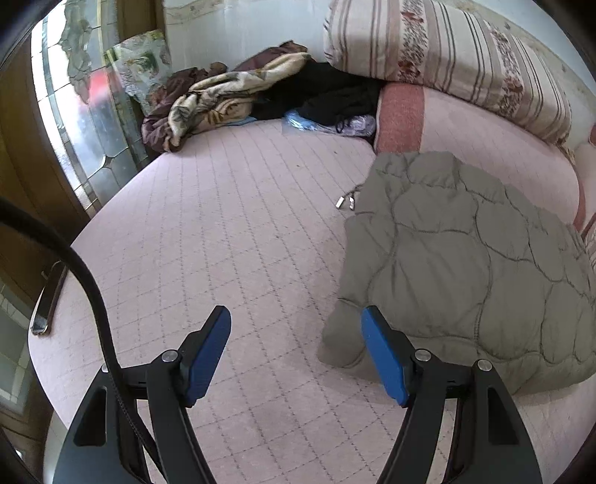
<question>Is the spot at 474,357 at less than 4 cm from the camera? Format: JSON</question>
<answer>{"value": false}</answer>
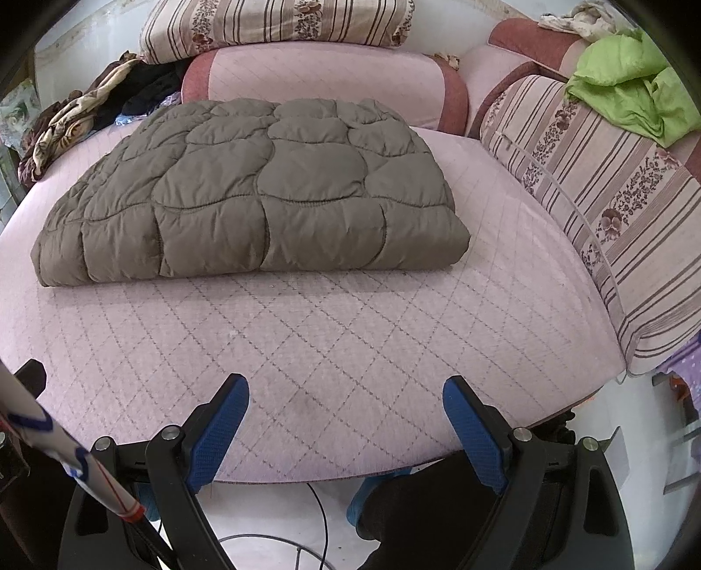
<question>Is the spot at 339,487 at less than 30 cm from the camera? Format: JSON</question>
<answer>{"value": false}</answer>
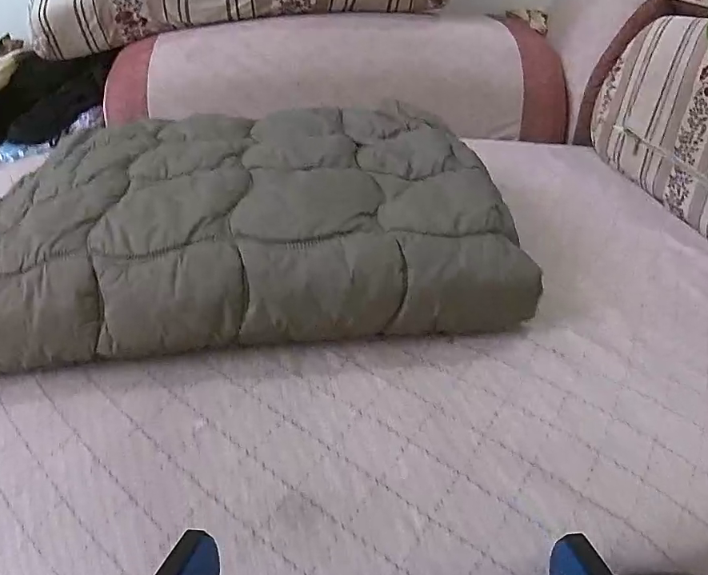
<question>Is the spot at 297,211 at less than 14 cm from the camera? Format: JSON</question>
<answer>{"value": false}</answer>
